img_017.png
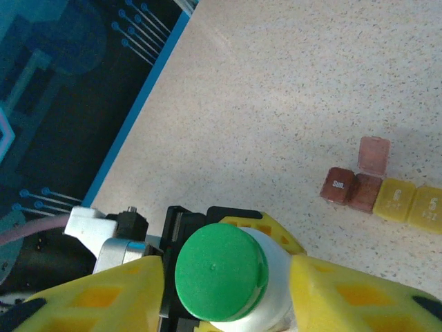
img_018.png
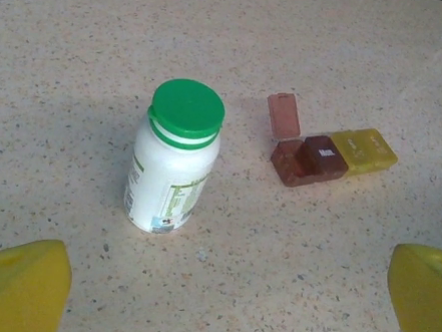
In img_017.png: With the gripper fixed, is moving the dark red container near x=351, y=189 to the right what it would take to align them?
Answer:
No.
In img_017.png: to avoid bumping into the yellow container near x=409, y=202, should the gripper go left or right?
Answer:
left
